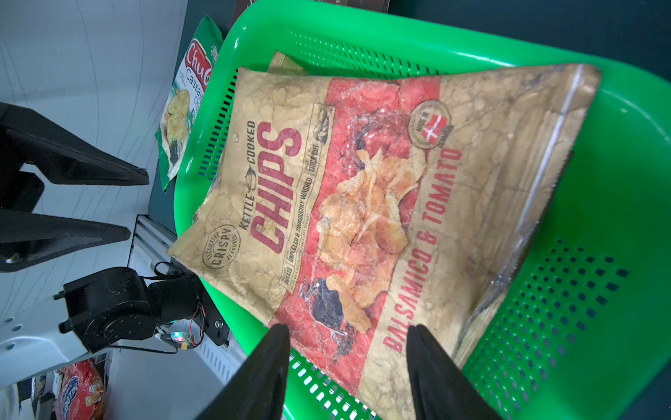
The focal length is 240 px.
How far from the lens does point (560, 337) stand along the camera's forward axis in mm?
122

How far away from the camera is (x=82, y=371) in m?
0.602

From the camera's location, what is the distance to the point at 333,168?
0.601 feet

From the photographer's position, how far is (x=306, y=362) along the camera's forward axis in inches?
7.91

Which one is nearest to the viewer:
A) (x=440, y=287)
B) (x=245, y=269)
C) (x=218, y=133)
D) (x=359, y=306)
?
(x=440, y=287)

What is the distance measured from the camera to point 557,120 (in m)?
0.113

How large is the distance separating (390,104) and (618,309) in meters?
0.153

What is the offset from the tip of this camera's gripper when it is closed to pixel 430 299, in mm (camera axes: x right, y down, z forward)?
(54, 5, 53)

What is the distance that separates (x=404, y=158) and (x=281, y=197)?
110mm

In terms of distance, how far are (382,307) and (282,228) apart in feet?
0.336

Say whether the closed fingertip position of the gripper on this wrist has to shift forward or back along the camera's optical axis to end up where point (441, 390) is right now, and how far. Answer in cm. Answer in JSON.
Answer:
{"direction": "back", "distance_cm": 3.2}

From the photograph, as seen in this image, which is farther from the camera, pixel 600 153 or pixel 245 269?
pixel 245 269

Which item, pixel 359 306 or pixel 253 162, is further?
pixel 253 162

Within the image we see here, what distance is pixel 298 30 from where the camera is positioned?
0.220 meters

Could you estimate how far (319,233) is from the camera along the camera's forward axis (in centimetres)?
18.7

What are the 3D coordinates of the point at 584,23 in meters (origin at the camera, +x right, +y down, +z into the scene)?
(0.188, -0.132, 0.183)

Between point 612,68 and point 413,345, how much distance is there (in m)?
0.145

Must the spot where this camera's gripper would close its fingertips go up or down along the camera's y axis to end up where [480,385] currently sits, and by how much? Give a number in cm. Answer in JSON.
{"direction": "down", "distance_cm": 5.6}

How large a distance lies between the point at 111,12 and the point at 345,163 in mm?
607

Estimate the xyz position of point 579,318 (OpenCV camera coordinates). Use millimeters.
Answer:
(119, 54, 119)

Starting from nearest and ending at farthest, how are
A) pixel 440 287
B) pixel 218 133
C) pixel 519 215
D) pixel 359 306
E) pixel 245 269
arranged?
pixel 519 215, pixel 440 287, pixel 359 306, pixel 245 269, pixel 218 133

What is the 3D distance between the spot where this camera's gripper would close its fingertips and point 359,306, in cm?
7.9

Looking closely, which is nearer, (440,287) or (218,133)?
(440,287)

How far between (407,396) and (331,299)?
0.247ft

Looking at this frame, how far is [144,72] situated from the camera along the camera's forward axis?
0.512m

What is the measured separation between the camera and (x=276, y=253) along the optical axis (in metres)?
0.208

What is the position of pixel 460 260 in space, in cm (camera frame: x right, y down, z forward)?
(6.9, 3.1, 13.8)
